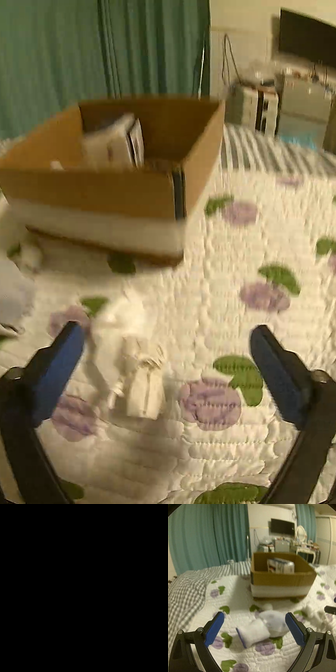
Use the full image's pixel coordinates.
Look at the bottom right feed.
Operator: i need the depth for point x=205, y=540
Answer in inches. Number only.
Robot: 46.9
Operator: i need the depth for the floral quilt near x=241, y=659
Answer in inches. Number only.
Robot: 5.3
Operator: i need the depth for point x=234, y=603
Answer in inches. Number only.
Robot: 10.7
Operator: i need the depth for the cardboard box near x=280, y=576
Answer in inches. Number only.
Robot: 7.8
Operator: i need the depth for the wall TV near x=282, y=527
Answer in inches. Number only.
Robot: 61.9
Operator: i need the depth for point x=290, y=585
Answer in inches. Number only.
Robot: 8.5
